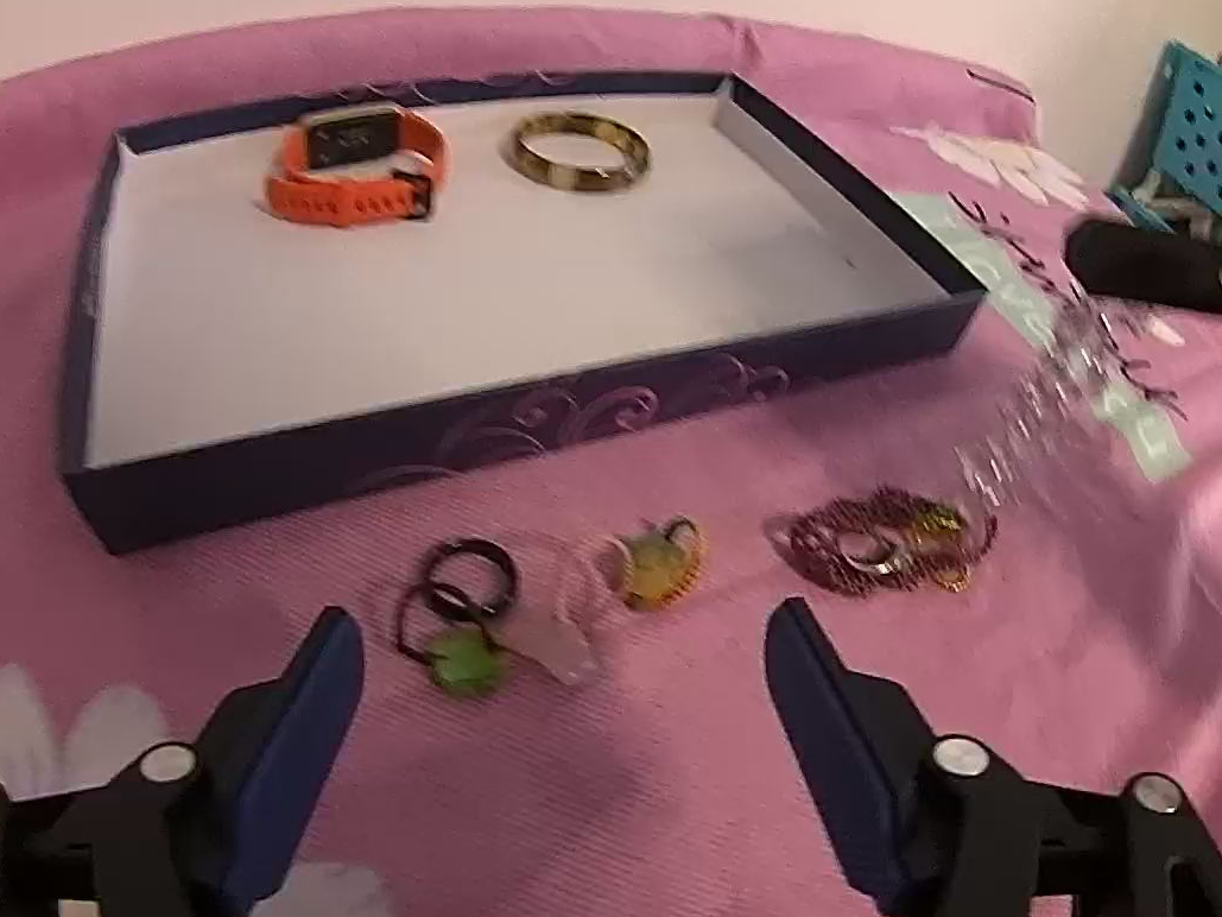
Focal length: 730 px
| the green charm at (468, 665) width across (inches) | 0.6 |
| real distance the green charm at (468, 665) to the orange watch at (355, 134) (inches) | 8.7 |
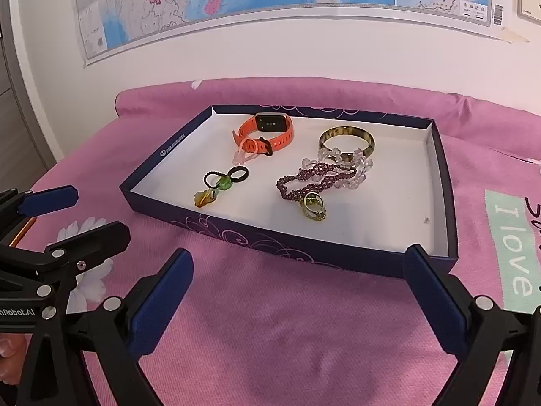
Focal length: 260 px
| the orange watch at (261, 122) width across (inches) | 2.7 |
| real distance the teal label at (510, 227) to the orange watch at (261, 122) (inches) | 11.9 |
